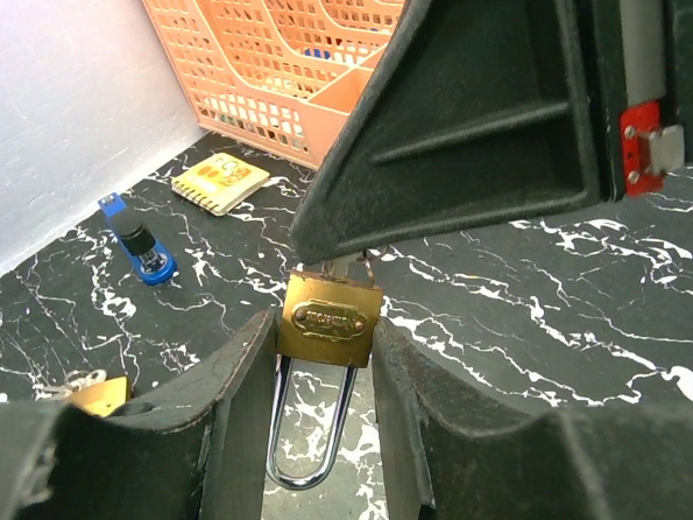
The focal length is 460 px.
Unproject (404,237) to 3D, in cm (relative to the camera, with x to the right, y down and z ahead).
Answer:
(1.6, -0.6, 13.0)

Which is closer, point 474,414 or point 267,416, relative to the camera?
point 474,414

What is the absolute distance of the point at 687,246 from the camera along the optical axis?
37.4 centimetres

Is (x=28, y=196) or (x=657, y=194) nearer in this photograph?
(x=657, y=194)

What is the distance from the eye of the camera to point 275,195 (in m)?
0.52

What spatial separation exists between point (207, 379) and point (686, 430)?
0.08 meters

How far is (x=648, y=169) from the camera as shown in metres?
0.10

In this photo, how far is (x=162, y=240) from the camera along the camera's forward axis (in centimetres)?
50.0

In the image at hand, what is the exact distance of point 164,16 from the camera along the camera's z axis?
547mm

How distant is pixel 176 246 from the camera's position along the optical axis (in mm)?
488

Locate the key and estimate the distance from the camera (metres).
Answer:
(339, 266), 0.142 metres

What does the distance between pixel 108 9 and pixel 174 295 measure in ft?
1.18

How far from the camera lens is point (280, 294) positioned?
1.358 feet

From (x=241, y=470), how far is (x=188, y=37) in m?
0.58

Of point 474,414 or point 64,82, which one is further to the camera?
point 64,82

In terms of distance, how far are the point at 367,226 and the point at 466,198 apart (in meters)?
0.03

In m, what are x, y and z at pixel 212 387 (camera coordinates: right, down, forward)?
(-0.026, 0.024, 0.086)

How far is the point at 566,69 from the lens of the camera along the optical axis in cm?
10.0
